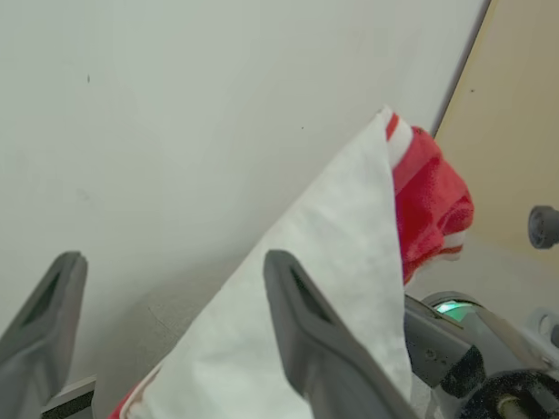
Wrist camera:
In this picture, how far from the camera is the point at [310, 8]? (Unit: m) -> 0.877 metres
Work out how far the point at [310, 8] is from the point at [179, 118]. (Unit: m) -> 0.357 metres
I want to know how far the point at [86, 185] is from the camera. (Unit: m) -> 0.592 metres
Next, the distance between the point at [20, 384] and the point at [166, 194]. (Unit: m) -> 0.693 metres
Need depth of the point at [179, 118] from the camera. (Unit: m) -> 0.699 metres
